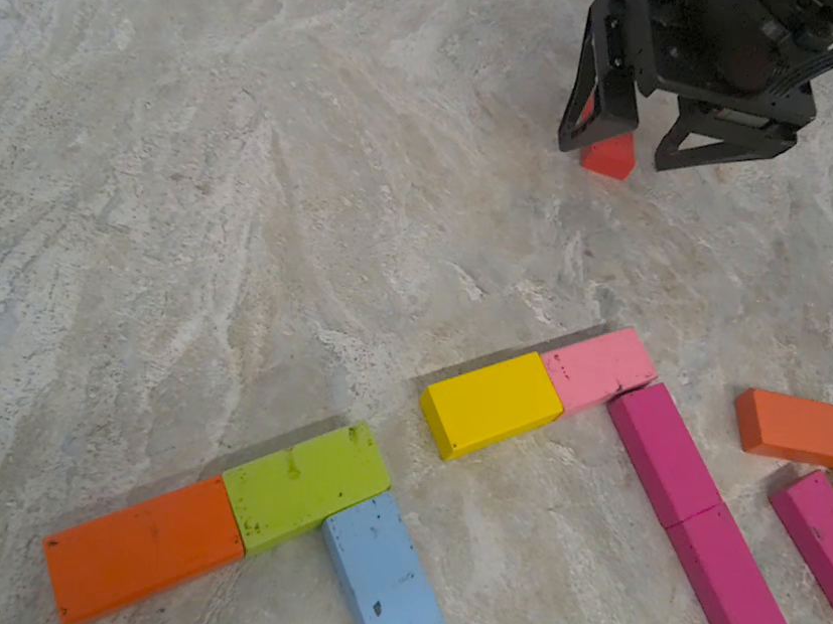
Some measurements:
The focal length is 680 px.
- What's the straight distance from the yellow block at (497, 401) over to the orange block at (147, 548)? (Unit: centimetres)
- 14.5 centimetres
- How wide should I open the fingers to get around the green block at (301, 484)? (Unit: centimetres)
- 2.9 centimetres
- Need the closer of the green block at (301, 484) and the yellow block at (497, 401) to the camera.
- The green block
